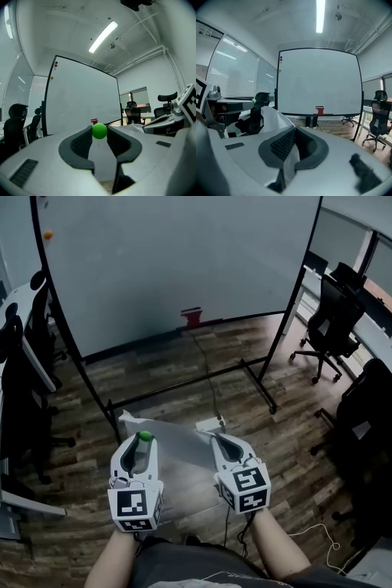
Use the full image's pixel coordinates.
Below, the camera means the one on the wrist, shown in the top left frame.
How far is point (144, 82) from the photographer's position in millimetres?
1876

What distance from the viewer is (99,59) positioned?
2.637 meters

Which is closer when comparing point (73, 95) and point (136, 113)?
point (73, 95)

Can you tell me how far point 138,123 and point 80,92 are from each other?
1.752 meters

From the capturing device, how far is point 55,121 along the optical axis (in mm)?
451

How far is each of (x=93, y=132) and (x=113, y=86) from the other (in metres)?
1.058

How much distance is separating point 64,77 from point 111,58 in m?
2.938

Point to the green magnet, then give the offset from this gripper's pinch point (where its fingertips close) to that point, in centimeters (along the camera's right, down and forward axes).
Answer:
(99, 131), offset (-0.7, 1.3, -0.6)

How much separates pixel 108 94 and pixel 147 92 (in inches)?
78.02

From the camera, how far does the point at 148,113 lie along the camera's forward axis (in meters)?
1.532

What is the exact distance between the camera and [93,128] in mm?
106

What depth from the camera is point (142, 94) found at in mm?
2015

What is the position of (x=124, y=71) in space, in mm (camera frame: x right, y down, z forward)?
(1369, -1399, 2711)

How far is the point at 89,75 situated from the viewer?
0.793 meters

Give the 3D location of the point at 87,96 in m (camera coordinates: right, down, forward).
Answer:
(-0.132, -0.026, 0.714)

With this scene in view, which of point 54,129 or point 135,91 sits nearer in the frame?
point 54,129

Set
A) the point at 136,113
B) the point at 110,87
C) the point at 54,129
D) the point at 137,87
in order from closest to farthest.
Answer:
the point at 54,129 < the point at 110,87 < the point at 136,113 < the point at 137,87

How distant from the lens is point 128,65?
225.2cm
